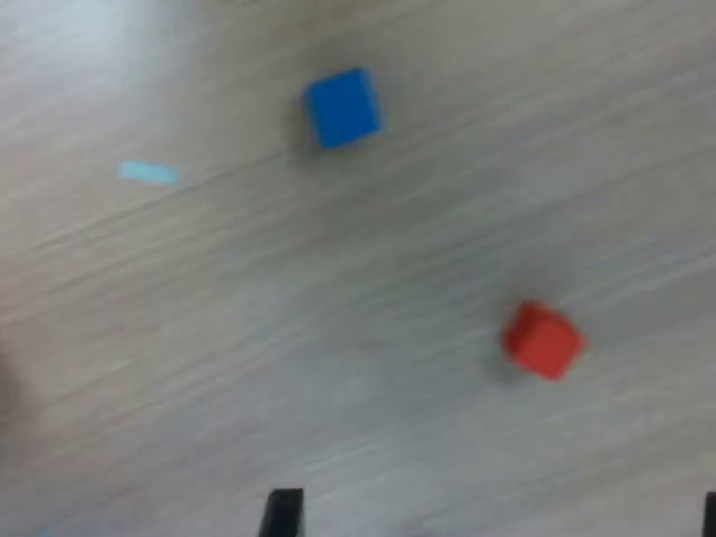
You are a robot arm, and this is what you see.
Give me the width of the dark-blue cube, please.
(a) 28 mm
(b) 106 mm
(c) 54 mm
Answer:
(a) 28 mm
